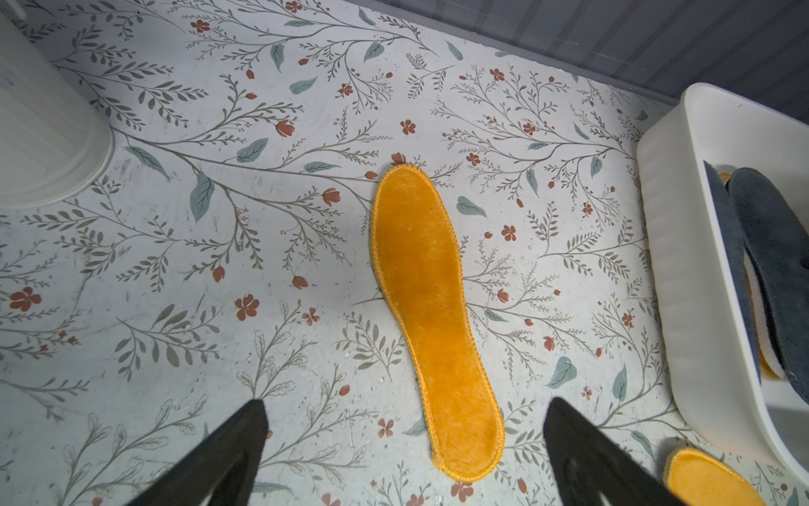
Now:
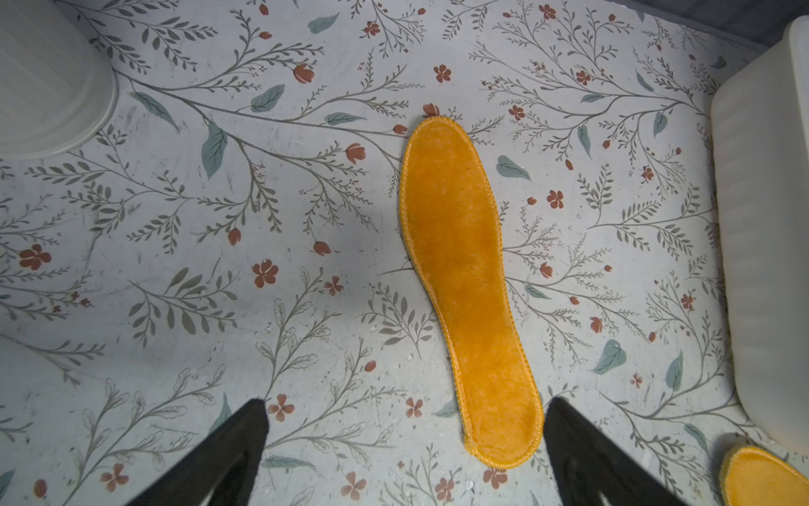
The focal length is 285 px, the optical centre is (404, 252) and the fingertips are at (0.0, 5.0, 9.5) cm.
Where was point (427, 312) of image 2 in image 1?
[397, 338]
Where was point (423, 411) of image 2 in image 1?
[394, 431]
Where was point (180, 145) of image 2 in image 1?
[170, 193]
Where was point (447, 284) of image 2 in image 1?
[414, 311]
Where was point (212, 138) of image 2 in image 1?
[200, 186]
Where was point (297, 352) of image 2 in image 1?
[276, 380]
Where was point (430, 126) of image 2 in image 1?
[397, 173]
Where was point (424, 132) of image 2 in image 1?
[392, 178]
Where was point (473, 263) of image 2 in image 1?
[437, 292]
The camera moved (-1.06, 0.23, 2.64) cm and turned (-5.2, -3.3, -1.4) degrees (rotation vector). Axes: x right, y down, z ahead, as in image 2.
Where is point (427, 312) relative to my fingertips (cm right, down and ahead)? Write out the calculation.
Match in image 1: (397, 338)
Lens distortion: small
Corrected for the turn = (397, 338) rotated by (5.2, 3.3, 1.4) degrees = (412, 310)
Disparity in x = 412 - 427 = -15 px
Pixels from centre = 412 - 404 = 8 px
Depth = (focal length · move right - pixels from centre · move ahead) / disparity = (285 · (-1.06) - 8 · 2.64) / (-15) = (-302.1 - 21.12) / (-15) = -323.22 / (-15) = 21.5 cm
Right of the camera ≈ 1.8 cm
Down from the camera ≈ 4.3 cm
From the fingertips = (right, down, depth) - fingertips = (1.8, 4.3, 21.5) - (0.0, 5.0, 9.5) = (1.8, -0.7, 12.0) cm
Is that point where the fingertips would close? no
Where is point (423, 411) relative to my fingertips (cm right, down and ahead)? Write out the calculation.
Match in image 1: (394, 431)
Lens distortion: small
Corrected for the turn = (394, 431) rotated by (5.2, 3.3, 1.4) degrees = (407, 397)
Disparity in x = 407 - 423 = -16 px
Pixels from centre = 407 - 404 = 3 px
Depth = (focal length · move right - pixels from centre · move ahead) / disparity = (285 · (-1.06) - 3 · 2.64) / (-16) = (-302.1 - 7.92) / (-16) = -310.02 / (-16) = 19.4 cm
Right of the camera ≈ 1.3 cm
Down from the camera ≈ 10.2 cm
From the fingertips = (right, down, depth) - fingertips = (1.3, 10.2, 19.4) - (0.0, 5.0, 9.5) = (1.3, 5.2, 9.9) cm
Is that point where the fingertips would close? no
